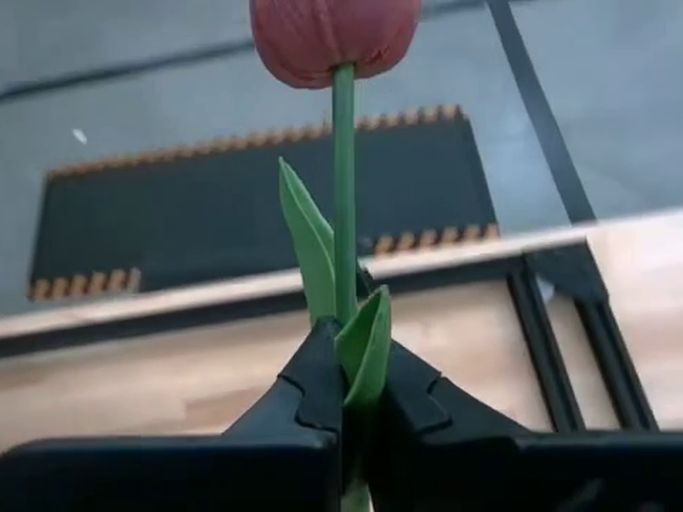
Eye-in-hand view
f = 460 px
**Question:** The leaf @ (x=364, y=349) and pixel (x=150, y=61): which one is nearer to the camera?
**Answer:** The leaf @ (x=364, y=349).

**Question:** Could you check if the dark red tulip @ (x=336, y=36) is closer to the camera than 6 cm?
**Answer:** No.

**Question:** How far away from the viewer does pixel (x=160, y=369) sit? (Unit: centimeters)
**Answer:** 44.5 cm.

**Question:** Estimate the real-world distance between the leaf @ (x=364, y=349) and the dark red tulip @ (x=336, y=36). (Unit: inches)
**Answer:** 2.5 in.

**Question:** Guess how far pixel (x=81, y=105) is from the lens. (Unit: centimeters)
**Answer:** 163.3 cm.

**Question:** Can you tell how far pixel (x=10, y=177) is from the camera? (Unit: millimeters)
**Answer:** 1523 mm.

